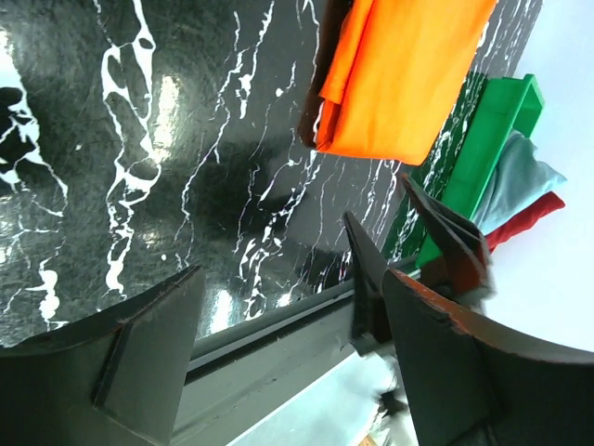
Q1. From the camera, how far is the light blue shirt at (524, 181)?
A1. 63.5 cm

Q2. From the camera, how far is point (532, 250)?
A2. 76.0 cm

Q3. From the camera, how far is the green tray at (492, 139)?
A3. 57.9 cm

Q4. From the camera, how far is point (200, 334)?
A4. 28.6 cm

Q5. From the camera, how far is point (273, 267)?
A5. 32.6 cm

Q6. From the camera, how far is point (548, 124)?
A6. 71.8 cm

